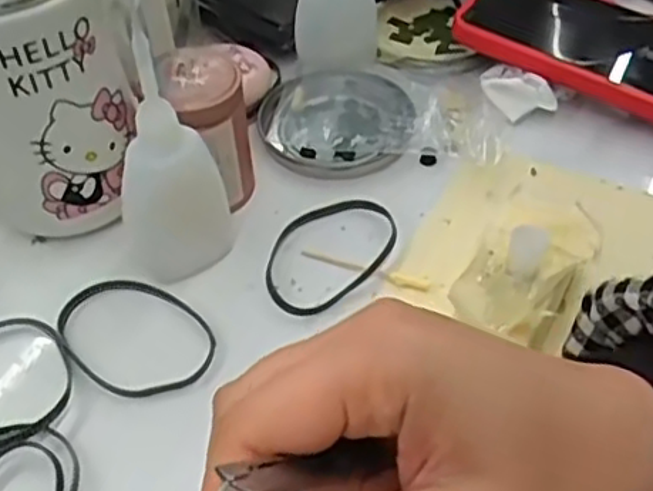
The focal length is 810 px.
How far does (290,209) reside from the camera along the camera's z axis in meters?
0.38

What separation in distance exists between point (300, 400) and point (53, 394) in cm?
16.0

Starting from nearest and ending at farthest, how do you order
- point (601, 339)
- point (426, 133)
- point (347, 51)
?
1. point (601, 339)
2. point (426, 133)
3. point (347, 51)

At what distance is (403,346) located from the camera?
0.613 feet

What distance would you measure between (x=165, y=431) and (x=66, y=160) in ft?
0.39

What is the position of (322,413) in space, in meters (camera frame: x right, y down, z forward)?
(-0.001, 0.039, 0.187)

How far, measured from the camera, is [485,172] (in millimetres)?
384

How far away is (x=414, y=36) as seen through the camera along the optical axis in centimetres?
48.3

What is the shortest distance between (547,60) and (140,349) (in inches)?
9.68

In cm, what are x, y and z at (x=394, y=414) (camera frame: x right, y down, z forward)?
(1.6, 3.9, 18.7)

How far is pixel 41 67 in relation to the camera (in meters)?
0.31

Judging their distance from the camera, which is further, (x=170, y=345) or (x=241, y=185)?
(x=241, y=185)

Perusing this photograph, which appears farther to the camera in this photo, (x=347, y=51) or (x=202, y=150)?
(x=347, y=51)

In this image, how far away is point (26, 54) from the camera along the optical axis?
301 mm

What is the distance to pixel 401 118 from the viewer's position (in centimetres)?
40.8

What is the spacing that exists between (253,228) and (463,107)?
129 millimetres

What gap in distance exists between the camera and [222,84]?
0.34 metres

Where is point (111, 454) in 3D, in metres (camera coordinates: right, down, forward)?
(-0.078, 0.076, 0.299)

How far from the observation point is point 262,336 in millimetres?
329

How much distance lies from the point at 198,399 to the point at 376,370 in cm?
14.5

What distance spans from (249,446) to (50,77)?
0.620 feet

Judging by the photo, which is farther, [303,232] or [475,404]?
[303,232]

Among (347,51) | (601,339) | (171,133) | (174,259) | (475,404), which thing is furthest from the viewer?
(347,51)
